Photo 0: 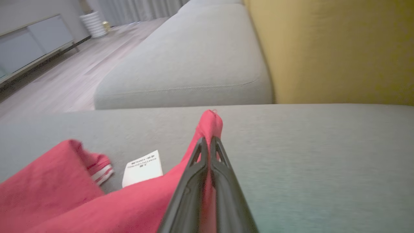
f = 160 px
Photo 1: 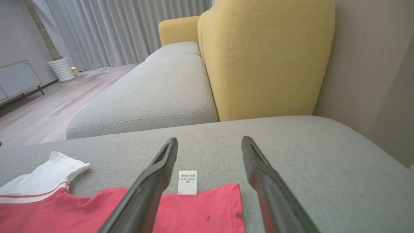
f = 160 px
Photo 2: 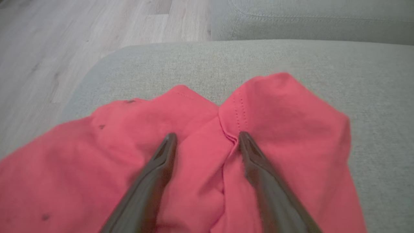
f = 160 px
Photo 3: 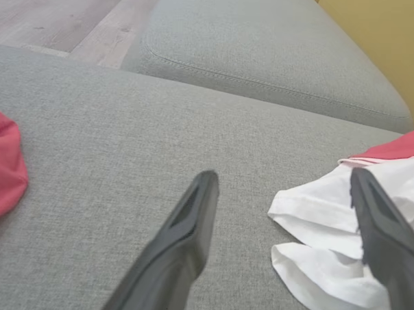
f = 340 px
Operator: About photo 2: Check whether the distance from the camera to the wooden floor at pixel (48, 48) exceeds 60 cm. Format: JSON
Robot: {"answer": true}
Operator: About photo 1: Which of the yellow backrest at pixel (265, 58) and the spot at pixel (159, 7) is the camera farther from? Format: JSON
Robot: {"answer": "spot at pixel (159, 7)"}
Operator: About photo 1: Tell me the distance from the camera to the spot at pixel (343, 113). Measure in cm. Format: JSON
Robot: {"answer_cm": 43.5}
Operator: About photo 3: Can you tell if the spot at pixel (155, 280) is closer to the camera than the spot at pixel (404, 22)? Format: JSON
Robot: {"answer": true}
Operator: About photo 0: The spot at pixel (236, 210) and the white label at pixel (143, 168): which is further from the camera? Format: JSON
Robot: {"answer": "white label at pixel (143, 168)"}
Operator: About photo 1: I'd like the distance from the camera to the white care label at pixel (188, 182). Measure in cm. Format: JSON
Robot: {"answer_cm": 22.3}
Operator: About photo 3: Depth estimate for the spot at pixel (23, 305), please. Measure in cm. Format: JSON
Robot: {"answer_cm": 17.5}
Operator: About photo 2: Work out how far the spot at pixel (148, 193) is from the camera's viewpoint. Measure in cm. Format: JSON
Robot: {"answer_cm": 6.6}
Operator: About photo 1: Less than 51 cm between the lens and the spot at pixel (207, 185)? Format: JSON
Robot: {"answer": true}
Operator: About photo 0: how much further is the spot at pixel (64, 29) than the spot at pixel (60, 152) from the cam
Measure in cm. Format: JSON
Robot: {"answer_cm": 187.1}
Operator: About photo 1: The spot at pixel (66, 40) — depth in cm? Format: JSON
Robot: {"answer_cm": 306.2}
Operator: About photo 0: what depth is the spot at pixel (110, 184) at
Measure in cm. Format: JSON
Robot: {"answer_cm": 19.3}
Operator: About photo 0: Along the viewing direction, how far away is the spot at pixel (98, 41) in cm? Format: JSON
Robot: {"answer_cm": 254.9}
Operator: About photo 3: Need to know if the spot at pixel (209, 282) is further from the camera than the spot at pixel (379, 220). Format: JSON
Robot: {"answer": true}
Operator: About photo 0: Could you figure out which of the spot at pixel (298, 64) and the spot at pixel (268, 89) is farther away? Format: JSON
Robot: {"answer": "spot at pixel (268, 89)"}
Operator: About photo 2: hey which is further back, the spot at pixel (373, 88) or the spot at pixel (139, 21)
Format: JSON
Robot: {"answer": "spot at pixel (139, 21)"}
